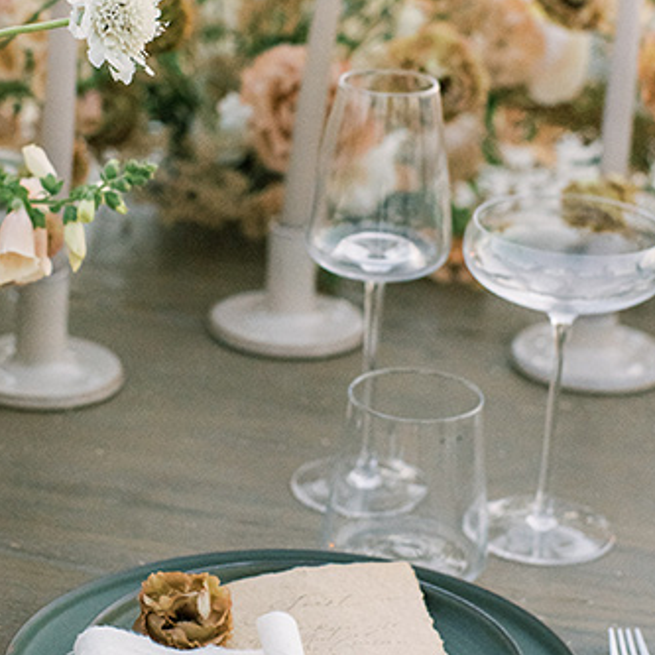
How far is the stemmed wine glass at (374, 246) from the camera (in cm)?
100.6
